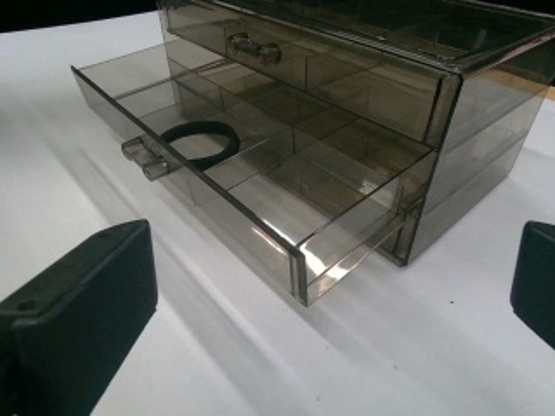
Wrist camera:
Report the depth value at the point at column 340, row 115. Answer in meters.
around 0.185 meters
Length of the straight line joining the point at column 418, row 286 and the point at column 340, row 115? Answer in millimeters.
around 95 millimeters
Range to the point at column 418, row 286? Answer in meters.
around 0.186 meters
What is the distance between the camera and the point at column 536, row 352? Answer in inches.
around 6.2 inches
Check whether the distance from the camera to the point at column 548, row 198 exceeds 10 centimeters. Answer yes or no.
yes
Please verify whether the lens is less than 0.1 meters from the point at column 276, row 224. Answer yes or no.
no
